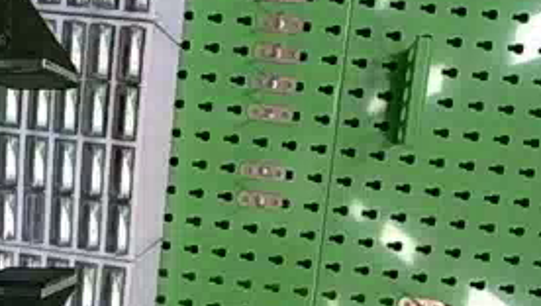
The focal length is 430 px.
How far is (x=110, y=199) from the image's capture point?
0.582m

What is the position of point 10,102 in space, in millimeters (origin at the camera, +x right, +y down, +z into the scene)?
(-361, -70, 577)

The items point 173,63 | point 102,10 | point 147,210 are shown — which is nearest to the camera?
point 102,10

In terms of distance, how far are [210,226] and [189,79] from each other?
257 mm

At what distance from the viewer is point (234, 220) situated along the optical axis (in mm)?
732

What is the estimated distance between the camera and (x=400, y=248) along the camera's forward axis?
744mm

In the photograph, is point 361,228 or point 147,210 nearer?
point 147,210

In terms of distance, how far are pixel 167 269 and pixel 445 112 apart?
1.800 ft

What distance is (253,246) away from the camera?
732 millimetres

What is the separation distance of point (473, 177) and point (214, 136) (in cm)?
44.2

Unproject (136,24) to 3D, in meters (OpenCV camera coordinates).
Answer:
(-0.182, -0.173, 0.576)

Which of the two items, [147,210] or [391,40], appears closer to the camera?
[147,210]

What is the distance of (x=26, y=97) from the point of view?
1.902ft

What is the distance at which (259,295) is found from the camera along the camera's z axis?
73.4cm

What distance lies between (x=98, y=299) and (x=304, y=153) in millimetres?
393

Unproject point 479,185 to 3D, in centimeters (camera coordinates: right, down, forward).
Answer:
(34.9, 5.5, 71.6)

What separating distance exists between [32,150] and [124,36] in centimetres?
20.6

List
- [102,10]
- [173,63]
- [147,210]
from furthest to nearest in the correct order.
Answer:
[173,63] > [147,210] > [102,10]

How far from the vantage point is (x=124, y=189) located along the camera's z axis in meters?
0.583

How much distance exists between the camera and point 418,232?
0.722m

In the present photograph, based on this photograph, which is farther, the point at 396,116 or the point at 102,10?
the point at 396,116

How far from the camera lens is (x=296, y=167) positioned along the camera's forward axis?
2.388 feet

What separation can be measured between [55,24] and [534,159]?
767 millimetres
